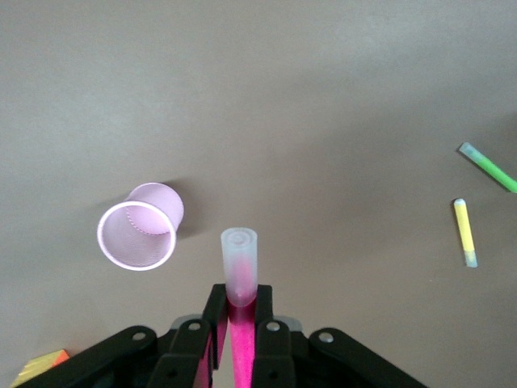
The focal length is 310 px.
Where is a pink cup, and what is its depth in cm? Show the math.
Pixel: (164, 206)
Opposite edges: (108, 257), (181, 201)
Apparent span = sqrt((181 - 108)^2 + (257 - 201)^2) = 92 px
Actual span ≈ 12.0 cm
Depth = focal length * actual span / apparent span = 310 * 12.0 / 92 = 40.4 cm
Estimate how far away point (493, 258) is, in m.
0.55
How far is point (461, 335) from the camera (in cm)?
59.3
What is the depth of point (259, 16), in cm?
40.2
